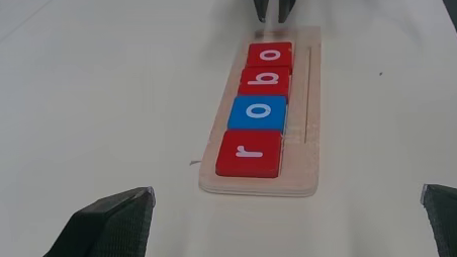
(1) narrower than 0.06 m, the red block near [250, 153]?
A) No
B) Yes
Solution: B)
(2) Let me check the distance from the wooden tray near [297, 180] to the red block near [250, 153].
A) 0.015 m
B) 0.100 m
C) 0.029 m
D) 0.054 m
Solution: C)
